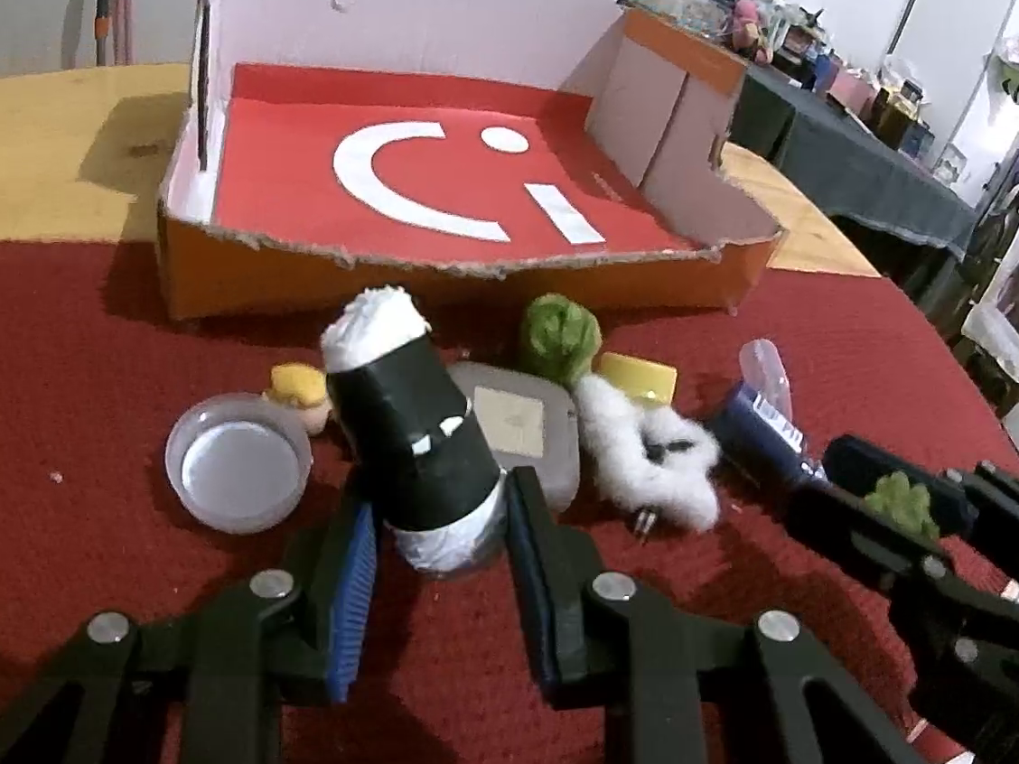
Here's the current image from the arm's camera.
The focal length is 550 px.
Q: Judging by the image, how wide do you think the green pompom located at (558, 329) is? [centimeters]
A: 2.6 cm
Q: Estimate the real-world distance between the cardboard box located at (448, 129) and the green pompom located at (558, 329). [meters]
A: 0.213 m
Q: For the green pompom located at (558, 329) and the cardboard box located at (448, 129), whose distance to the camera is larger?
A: the cardboard box
